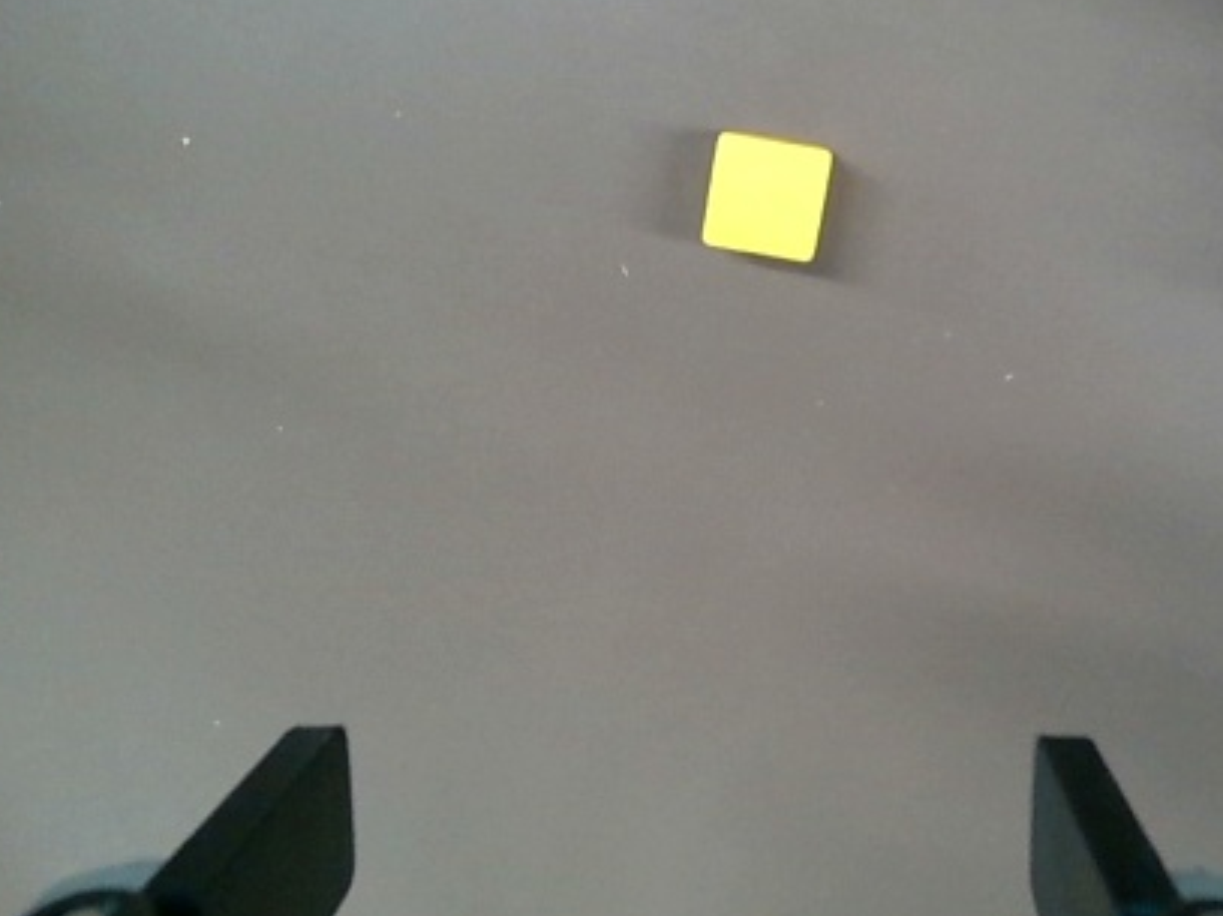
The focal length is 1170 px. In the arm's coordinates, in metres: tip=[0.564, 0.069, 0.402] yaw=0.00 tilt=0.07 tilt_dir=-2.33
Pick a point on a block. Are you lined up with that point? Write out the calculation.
Block: pixel (773, 196)
Where the gripper would land: (788, 326)
Error right in the picture ≈ -0.004 m
Error up in the picture ≈ 0.065 m
Picture right, in the arm's axes = (cos(yaw), sin(yaw)) = (cos(0.00), sin(0.00)) = (1.000, 0.000)
Picture up, in the arm's axes = (-sin(yaw), cos(yaw)) = (0.000, 1.000)
Move = error right × picture right + error up × picture up = -0.004 × (1.000, 0.000) + 0.065 × (0.000, 1.000) = (-0.004, 0.065) m
Target = tip + move = (0.564, 0.069) + (-0.004, 0.065) = (0.560, 0.134) m
Length of the move = √((-0.004)² + 0.065²) = 0.065 m
Lined up (within 0.02 m)? 0.065 ≥ 0.02, so no
